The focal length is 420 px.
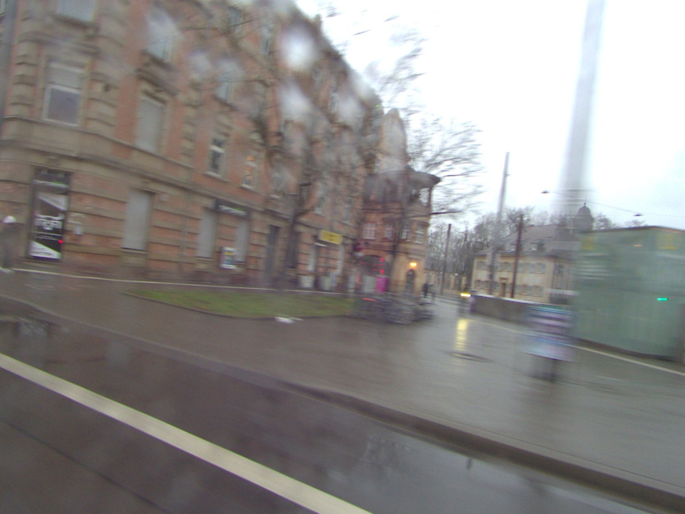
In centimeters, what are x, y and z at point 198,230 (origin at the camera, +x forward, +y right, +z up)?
(1974, -680, 119)

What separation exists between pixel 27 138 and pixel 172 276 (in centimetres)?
707

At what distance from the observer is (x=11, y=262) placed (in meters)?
12.1

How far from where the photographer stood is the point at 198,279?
20.2 meters

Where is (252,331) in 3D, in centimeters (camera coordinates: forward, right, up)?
(871, -188, -149)

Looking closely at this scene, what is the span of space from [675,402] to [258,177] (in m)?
20.4

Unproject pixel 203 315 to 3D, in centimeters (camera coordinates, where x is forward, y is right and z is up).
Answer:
(992, -333, -134)

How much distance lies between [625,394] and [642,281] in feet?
28.9

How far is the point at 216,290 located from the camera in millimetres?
17270

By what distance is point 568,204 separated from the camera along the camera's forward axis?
749 cm

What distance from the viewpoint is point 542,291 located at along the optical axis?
60.1 m

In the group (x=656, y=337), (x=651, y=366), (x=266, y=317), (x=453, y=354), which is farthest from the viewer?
(x=656, y=337)

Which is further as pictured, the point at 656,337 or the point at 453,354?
the point at 656,337

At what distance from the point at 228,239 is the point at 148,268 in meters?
4.90

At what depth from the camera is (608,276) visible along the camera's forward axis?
15551 mm

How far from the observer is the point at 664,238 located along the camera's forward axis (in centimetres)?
1393

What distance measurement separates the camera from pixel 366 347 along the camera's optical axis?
846cm

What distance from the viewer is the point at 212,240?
2106cm

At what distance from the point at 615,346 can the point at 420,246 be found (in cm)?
2952

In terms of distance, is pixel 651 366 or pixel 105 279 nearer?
pixel 651 366

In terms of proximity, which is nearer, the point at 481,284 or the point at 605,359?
the point at 605,359

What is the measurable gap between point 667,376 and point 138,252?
17.6 meters

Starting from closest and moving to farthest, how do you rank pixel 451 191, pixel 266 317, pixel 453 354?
pixel 453 354, pixel 266 317, pixel 451 191
